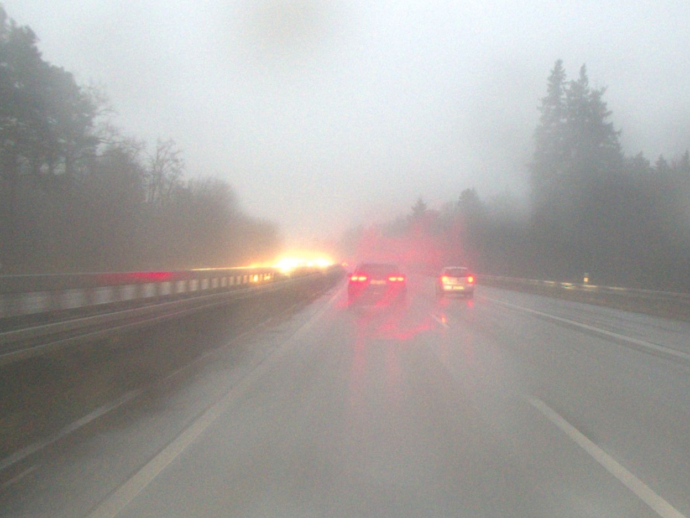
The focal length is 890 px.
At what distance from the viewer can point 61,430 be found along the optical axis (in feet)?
25.2

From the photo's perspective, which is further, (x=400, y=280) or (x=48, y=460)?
(x=400, y=280)

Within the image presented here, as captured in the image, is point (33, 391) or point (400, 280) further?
point (400, 280)

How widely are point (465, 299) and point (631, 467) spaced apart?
113 ft

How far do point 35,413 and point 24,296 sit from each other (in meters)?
2.29

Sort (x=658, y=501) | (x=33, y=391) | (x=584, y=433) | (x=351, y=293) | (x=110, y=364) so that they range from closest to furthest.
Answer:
(x=658, y=501), (x=584, y=433), (x=33, y=391), (x=110, y=364), (x=351, y=293)

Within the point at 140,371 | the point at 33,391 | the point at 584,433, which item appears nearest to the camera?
the point at 584,433

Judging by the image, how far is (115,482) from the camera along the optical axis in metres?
6.37

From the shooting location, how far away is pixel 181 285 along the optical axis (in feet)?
59.2

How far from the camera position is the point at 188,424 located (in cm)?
832

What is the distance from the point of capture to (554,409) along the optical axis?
9.59m

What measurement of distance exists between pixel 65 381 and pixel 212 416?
6.10ft

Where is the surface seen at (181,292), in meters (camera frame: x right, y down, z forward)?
(-3.26, 0.64, 18.14)

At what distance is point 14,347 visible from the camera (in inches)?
351

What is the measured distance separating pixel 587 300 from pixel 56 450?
3679 cm

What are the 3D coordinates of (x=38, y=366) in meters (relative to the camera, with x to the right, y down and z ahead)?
(-3.90, 1.31, 11.68)

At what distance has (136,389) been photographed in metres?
10.1

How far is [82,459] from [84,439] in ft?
1.32

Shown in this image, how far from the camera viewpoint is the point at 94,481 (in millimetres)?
6659

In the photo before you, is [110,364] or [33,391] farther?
[110,364]

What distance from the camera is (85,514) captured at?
18.4ft

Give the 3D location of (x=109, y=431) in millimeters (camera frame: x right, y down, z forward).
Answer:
(-2182, 1527, 8461)

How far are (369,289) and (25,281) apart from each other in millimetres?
17829
